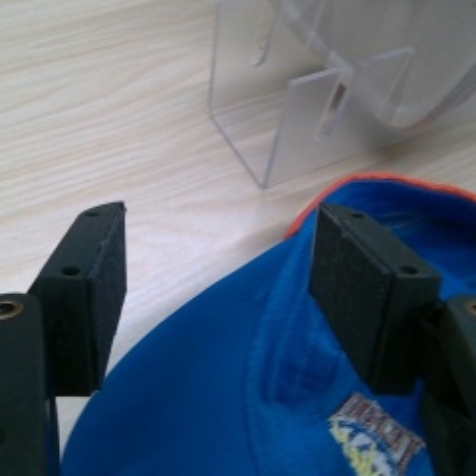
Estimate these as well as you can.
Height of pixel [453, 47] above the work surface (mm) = 74
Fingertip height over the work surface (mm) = 80
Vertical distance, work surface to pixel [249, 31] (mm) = 48
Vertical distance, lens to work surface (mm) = 175
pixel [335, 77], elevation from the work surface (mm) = 65
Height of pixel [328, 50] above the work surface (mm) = 33
